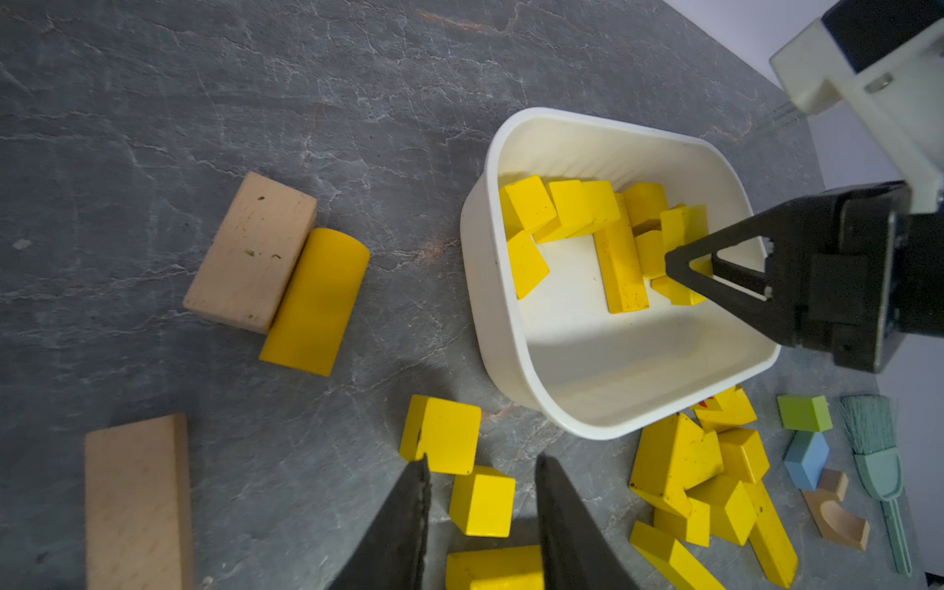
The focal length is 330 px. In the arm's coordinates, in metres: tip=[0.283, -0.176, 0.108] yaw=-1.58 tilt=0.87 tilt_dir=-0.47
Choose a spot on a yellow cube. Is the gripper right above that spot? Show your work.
Yellow cube: pixel (440, 433)
Spot straight below the gripper: (393, 440)
Gap right in the image ~ 0.014 m
Gap up in the image ~ 0.005 m
Image right, in the arm's axes = (cos(yaw), sin(yaw)) = (cos(-1.58), sin(-1.58)) = (-0.009, -1.000)
Image up, in the arm's axes = (-sin(yaw), cos(yaw)) = (1.000, -0.009)
Move = gap right * image right + gap up * image up = 0.014 * (-0.009, -1.000) + 0.005 * (1.000, -0.009) = (0.005, -0.014) m
New position = tip + move = (0.283, -0.176) + (0.005, -0.014) = (0.288, -0.190) m
Distance to move = sqrt(0.005**2 + (-0.014)**2) = 0.015 m
Lined up (within 0.02 m)? 0.015 < 0.02, so yes
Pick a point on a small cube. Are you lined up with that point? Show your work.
Small cube: pixel (804, 412)
Spot straight below the gripper: (393, 440)
Gap right in the image ~ 0.397 m
Gap up in the image ~ 0.005 m
Image right, in the arm's axes = (cos(yaw), sin(yaw)) = (cos(-1.58), sin(-1.58)) = (-0.009, -1.000)
Image up, in the arm's axes = (-sin(yaw), cos(yaw)) = (1.000, -0.009)
Move = gap right * image right + gap up * image up = 0.397 * (-0.009, -1.000) + 0.005 * (1.000, -0.009) = (0.001, -0.397) m
New position = tip + move = (0.283, -0.176) + (0.001, -0.397) = (0.284, -0.573) m
Distance to move = sqrt(0.001**2 + (-0.397)**2) = 0.397 m
Lined up (within 0.02 m)? 0.397 >= 0.02, so no
